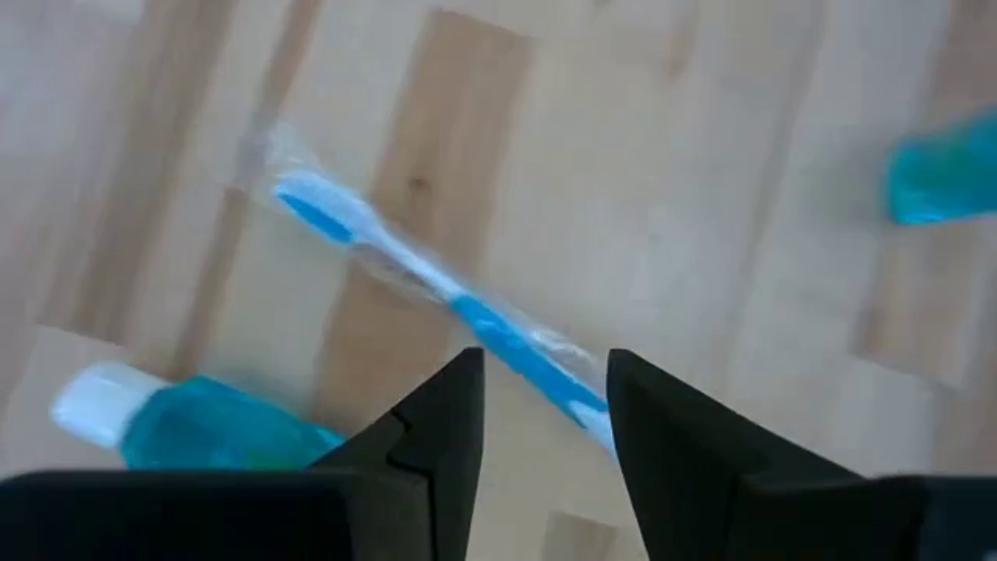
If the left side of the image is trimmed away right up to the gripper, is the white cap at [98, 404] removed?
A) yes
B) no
A
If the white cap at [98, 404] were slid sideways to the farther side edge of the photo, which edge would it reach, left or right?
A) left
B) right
B
